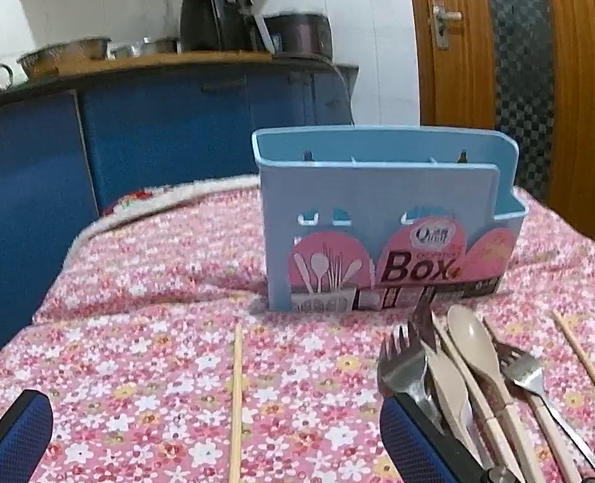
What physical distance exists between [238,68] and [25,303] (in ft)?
2.25

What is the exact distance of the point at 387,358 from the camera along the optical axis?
0.664 ft

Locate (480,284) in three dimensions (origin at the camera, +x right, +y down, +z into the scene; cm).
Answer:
(13.9, 2.8, 27.0)

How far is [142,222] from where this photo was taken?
421 mm

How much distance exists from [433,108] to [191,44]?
2.991ft

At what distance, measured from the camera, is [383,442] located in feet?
0.35

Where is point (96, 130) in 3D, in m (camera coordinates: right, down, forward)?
(-0.312, -0.187, 0.547)

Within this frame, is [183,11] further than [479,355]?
Yes

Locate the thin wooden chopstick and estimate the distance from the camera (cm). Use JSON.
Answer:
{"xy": [235, 454], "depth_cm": 14.8}

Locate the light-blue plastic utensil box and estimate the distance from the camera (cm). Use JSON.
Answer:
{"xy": [386, 236], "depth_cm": 22.9}

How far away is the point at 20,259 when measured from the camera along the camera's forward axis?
0.46m

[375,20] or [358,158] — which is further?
[375,20]

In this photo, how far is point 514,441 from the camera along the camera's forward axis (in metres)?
0.14

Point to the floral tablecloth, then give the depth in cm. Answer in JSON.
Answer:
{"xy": [158, 432], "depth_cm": 15.9}

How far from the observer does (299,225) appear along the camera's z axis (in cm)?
22.6

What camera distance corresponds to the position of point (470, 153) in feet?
0.91

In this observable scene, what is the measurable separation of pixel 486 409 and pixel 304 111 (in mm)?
1131

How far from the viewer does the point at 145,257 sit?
13.31 inches

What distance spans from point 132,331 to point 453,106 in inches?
57.26

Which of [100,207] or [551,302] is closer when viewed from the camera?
[551,302]
